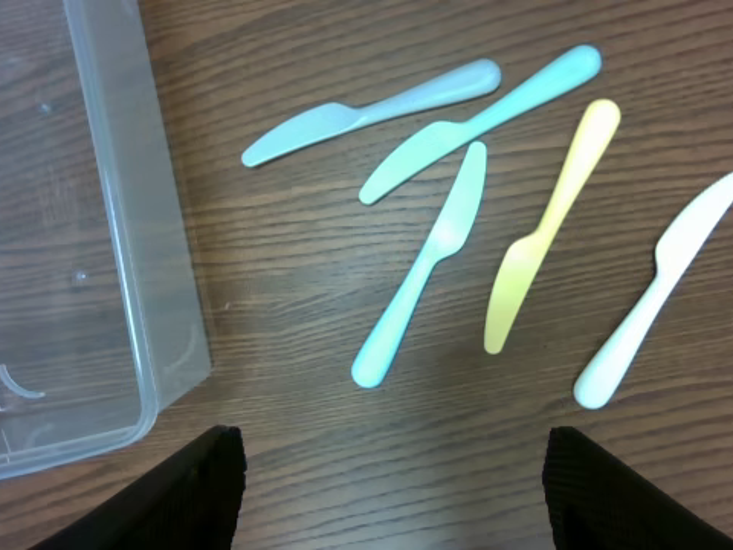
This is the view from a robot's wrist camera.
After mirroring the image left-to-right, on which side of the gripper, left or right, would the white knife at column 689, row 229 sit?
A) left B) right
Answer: A
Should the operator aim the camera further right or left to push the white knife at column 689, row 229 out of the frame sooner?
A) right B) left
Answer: B
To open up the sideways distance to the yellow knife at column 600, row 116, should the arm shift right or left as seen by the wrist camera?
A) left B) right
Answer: A
